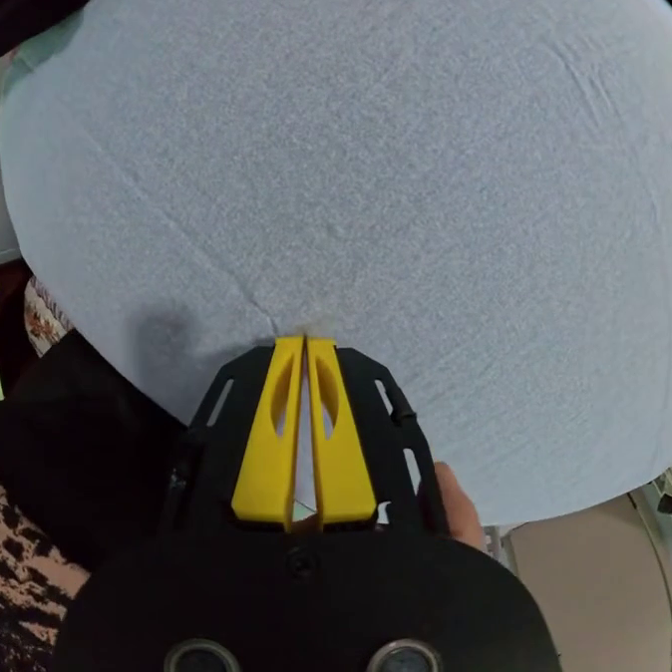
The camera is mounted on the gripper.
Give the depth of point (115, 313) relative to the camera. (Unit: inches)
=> 8.0 inches
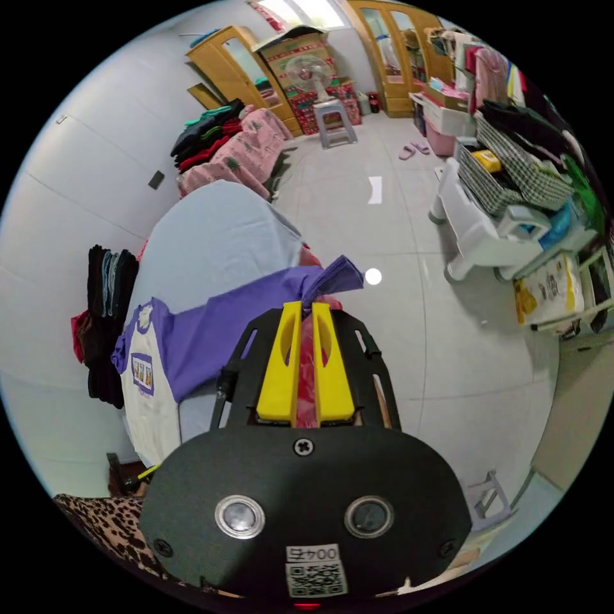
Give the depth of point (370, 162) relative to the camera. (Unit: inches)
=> 49.6 inches
